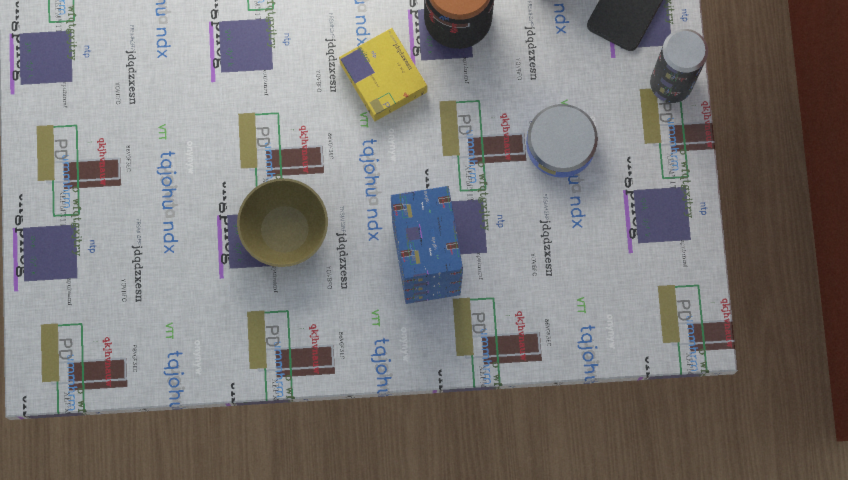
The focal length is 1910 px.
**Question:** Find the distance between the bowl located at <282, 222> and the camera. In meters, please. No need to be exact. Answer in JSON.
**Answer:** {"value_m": 2.3}

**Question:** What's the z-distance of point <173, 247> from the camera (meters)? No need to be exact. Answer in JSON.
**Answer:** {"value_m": 2.3}

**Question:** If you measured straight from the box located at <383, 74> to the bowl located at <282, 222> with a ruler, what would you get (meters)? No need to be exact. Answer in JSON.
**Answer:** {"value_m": 0.2}

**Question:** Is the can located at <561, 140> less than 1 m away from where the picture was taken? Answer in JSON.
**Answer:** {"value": false}

